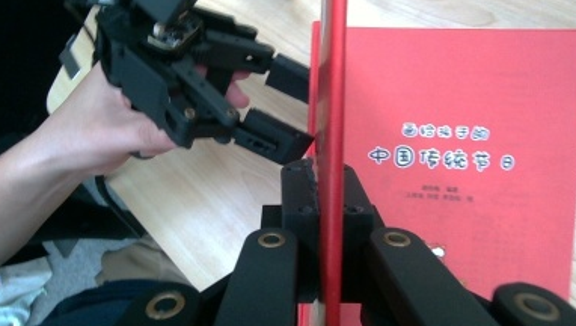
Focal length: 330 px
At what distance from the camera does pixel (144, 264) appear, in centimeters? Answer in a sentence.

The distance between the lens and pixel (144, 264) is 42.4 centimeters.

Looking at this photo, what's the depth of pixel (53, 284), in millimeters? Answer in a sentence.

In camera coordinates, pixel (53, 284) has a depth of 1375 millimeters.

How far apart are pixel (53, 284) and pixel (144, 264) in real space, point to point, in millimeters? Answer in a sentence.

Pixel (144, 264) lies at a distance from pixel (53, 284) of about 1307 millimeters.

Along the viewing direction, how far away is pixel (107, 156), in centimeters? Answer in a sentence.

The estimated depth of pixel (107, 156) from the camera is 22.1 centimeters.

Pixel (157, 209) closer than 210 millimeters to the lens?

Nope.

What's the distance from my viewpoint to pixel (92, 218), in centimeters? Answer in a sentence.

Looking through the camera, pixel (92, 218) is about 52.2 centimeters away.

